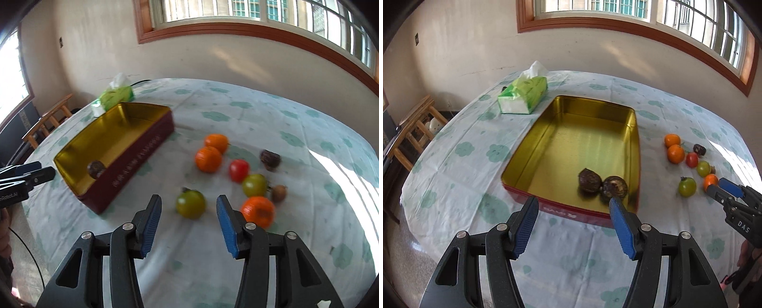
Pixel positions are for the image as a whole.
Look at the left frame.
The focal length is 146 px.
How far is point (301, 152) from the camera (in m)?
0.234
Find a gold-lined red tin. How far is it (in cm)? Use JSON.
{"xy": [142, 146], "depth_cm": 23.1}
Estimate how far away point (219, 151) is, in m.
0.213
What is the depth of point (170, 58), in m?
0.718
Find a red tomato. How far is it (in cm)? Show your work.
Pixel: (239, 169)
Opposite edges: (230, 178), (246, 161)
Span in pixels = sqrt((246 - 230)^2 + (178 - 161)^2) = 23 px
True span: about 3.3 cm
Depth = focal length * true span / span in pixels = 146 * 3.3 / 23 = 20.9 cm
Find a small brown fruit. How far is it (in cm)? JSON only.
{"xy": [278, 193], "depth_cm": 16.5}
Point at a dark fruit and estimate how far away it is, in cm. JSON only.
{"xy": [270, 158], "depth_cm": 20.0}
